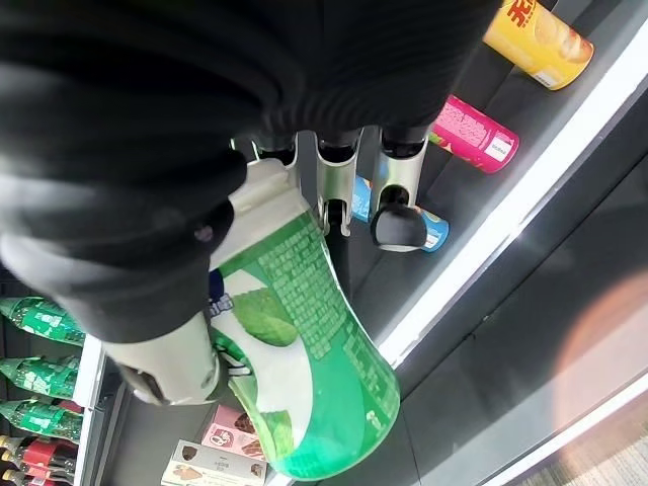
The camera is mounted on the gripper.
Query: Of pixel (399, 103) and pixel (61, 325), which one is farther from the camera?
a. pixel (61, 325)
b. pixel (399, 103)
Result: a. pixel (61, 325)
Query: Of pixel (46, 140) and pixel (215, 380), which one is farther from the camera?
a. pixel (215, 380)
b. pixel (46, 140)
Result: a. pixel (215, 380)
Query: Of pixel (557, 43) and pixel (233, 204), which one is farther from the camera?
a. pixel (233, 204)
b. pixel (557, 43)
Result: b. pixel (557, 43)
